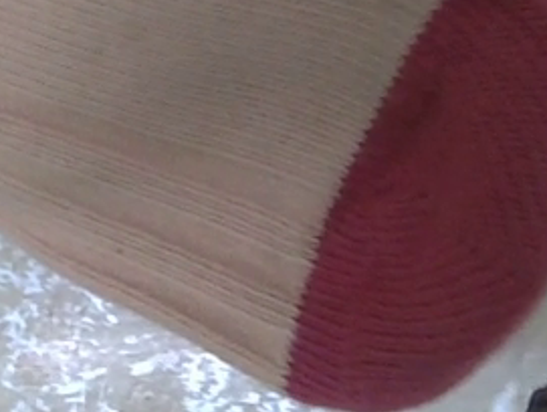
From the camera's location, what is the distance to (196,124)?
137 millimetres

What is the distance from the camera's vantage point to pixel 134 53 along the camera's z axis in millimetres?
135

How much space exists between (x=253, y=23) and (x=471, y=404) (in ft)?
0.258

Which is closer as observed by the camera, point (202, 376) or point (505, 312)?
point (505, 312)

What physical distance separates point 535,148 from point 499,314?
0.026 m

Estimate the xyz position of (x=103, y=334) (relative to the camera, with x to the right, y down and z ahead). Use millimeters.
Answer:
(-35, 26, 160)

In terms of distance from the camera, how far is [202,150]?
0.137 metres

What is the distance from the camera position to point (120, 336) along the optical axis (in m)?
0.160

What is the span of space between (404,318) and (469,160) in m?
0.027

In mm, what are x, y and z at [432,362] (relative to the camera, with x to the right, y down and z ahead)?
(25, 25, 134)

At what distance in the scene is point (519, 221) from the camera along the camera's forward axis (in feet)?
0.414

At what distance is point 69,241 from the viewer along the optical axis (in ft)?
0.477

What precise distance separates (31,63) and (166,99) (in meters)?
0.026

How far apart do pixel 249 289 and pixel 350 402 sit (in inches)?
0.99

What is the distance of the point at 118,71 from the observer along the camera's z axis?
137mm

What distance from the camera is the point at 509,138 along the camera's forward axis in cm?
12.5

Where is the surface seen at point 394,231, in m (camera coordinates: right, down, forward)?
(0.019, 0.004, 0.130)

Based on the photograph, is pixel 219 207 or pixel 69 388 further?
pixel 69 388

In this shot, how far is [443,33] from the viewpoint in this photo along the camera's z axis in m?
0.125

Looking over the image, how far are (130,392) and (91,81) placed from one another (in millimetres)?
66
